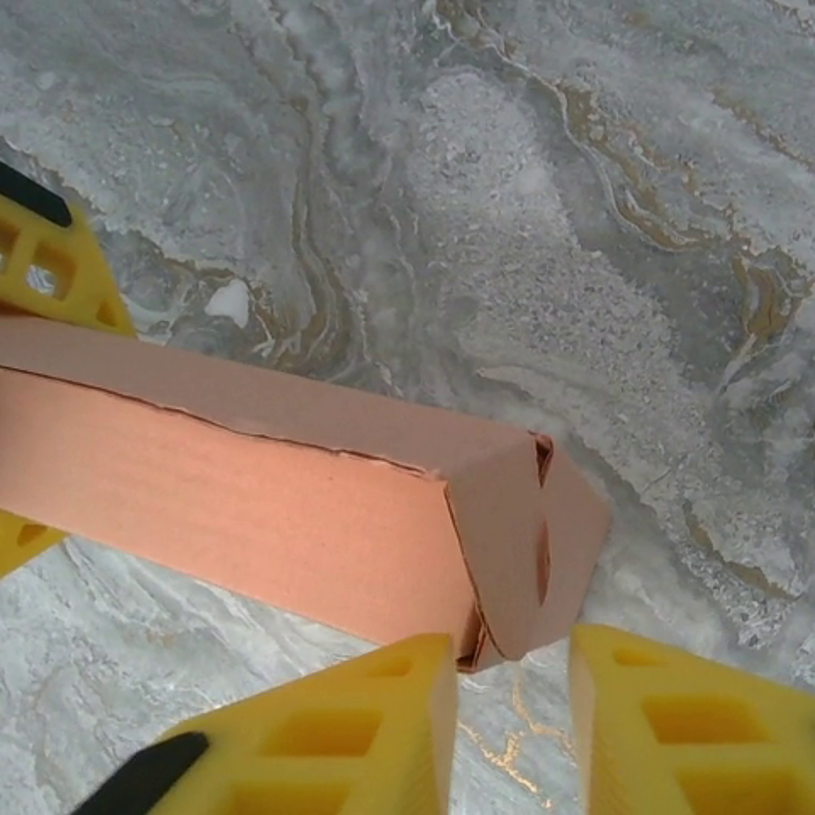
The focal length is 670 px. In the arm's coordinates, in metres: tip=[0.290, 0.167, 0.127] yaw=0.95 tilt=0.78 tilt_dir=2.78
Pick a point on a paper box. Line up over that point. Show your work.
Paper box: at (384, 518)
Going straight down, the gripper lands at: (532, 654)
Gap right in the image ≈ -0.018 m
Gap up in the image ≈ 0.019 m
Image right, in the arm's axes = (cos(yaw), sin(yaw)) = (cos(0.95), sin(0.95)) = (0.582, 0.813)
Image up, in the arm's axes = (-sin(yaw), cos(yaw)) = (-0.813, 0.582)
Move = gap right · image right + gap up · image up = -0.018 · (0.582, 0.813) + 0.019 · (-0.813, 0.582) = (-0.026, -0.004) m
Target = tip + move = (0.290, 0.167) + (-0.026, -0.004) = (0.264, 0.163) m
Distance to move = √((-0.026)² + (-0.004)²) = 0.026 m
Lined up already (within 0.02 m)? 0.026 ≥ 0.02, so no
